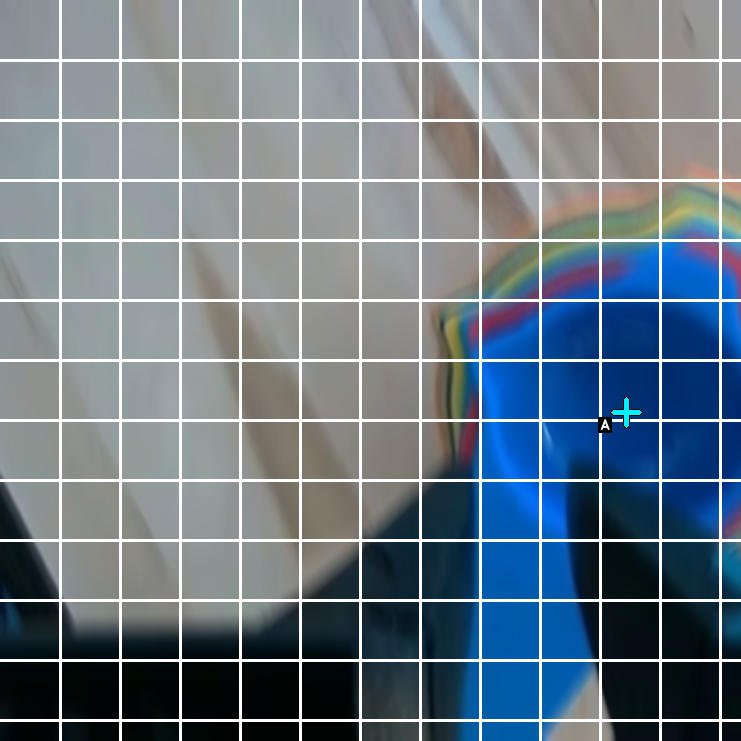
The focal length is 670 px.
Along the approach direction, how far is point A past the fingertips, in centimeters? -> 3.1 cm.
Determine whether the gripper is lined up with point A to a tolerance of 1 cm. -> Nope.
